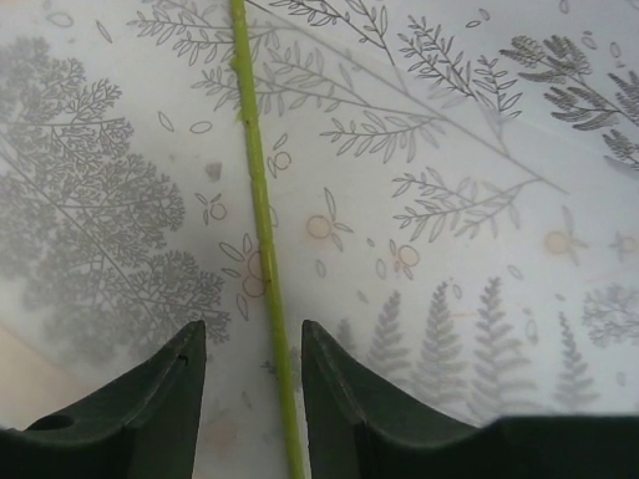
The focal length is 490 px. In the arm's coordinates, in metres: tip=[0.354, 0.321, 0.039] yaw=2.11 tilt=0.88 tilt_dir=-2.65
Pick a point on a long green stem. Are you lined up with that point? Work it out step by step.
Long green stem: at (244, 67)
Going straight down, the gripper lands at: (249, 324)
Error right in the picture ≈ -0.002 m
Error up in the picture ≈ 0.090 m
Picture right, in the arm's axes = (cos(yaw), sin(yaw)) = (cos(2.11), sin(2.11)) = (-0.513, 0.858)
Picture up, in the arm's axes = (-sin(yaw), cos(yaw)) = (-0.858, -0.513)
Move = error right * picture right + error up * picture up = -0.002 * (-0.513, 0.858) + 0.090 * (-0.858, -0.513) = (-0.076, -0.048) m
Target = tip + move = (0.354, 0.321) + (-0.076, -0.048) = (0.278, 0.273) m
Length of the move = sqrt((-0.076)^2 + (-0.048)^2) = 0.090 m
Lined up (within 0.02 m)? 0.090 >= 0.02, so no
